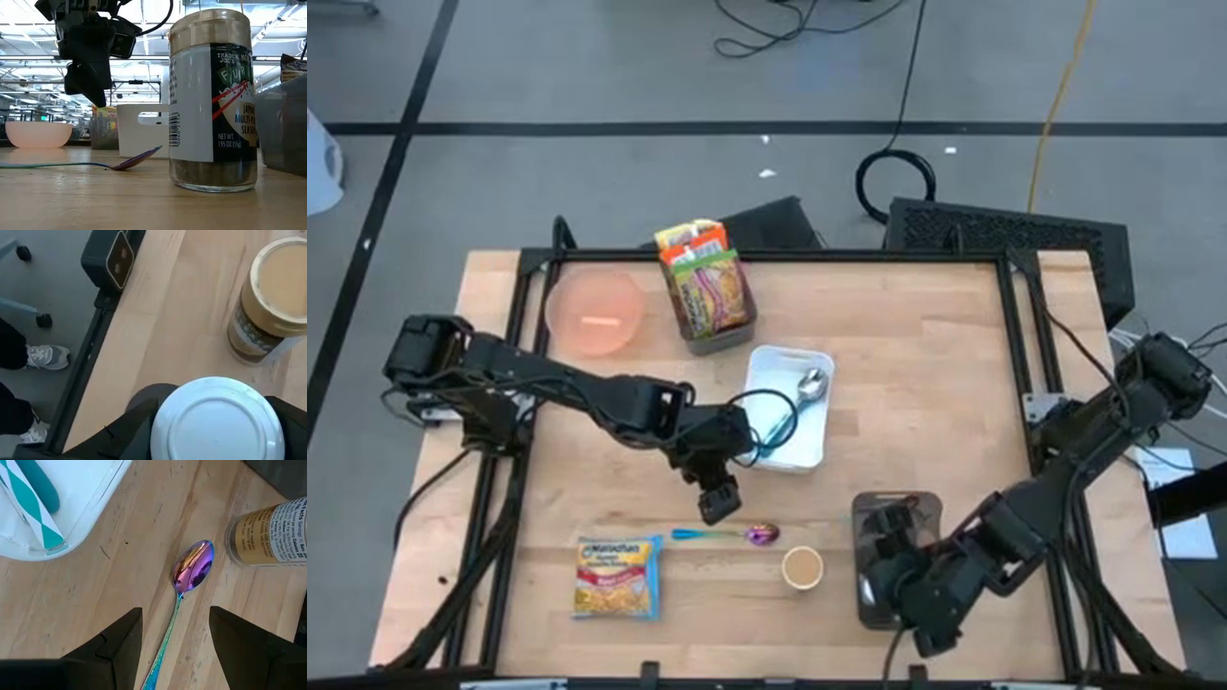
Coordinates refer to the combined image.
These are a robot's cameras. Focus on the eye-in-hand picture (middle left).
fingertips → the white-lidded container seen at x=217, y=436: 1.0 inches
